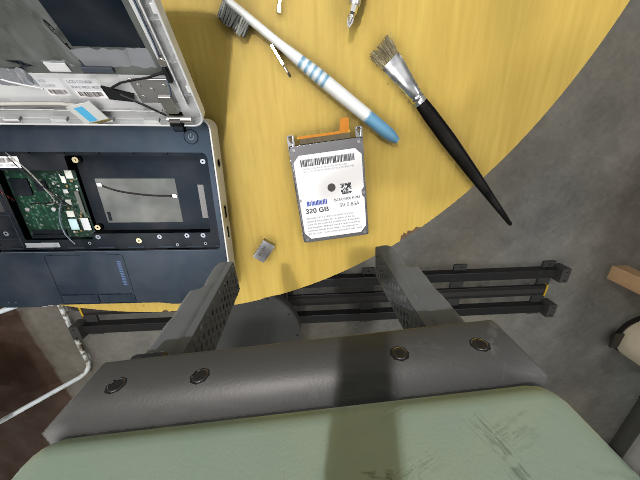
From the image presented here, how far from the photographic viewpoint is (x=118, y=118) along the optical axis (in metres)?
0.217

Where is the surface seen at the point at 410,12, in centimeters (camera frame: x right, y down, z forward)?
(7.6, -19.1, 22.2)

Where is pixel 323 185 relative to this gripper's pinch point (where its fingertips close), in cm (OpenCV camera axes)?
(1.2, -7.2, 10.1)

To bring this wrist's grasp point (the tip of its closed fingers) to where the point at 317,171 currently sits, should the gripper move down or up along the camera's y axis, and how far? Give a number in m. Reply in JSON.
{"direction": "up", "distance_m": 0.084}

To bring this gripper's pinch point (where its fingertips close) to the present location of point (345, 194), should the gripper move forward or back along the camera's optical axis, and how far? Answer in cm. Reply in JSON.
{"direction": "forward", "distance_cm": 10.6}

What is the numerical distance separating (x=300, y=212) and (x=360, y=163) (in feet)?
0.253

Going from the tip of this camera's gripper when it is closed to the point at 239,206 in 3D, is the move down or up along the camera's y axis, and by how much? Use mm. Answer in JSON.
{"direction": "up", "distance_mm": 52}

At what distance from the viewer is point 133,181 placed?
0.833 feet

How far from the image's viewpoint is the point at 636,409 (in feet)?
5.366

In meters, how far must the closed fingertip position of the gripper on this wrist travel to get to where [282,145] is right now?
0.146

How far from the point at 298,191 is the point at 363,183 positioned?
0.066 m

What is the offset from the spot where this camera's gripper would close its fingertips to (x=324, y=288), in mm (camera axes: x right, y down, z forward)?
(29, 203, 1039)

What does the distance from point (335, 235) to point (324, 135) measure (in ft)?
0.332

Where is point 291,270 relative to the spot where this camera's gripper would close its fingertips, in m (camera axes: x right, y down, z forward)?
(-0.025, 0.018, 0.146)

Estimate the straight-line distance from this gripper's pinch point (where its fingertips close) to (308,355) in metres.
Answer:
0.095

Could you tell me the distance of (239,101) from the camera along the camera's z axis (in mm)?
240

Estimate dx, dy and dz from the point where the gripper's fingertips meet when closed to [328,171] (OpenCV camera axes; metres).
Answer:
(0.017, -0.084, 0.096)

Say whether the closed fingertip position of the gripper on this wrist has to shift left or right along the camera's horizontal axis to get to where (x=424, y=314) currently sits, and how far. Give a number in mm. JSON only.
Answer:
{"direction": "right", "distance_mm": 48}

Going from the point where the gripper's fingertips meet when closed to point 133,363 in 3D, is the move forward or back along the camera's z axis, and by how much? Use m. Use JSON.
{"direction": "back", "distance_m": 0.091}

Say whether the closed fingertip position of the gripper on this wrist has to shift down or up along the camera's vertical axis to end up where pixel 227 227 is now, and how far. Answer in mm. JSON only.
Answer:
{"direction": "up", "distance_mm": 30}
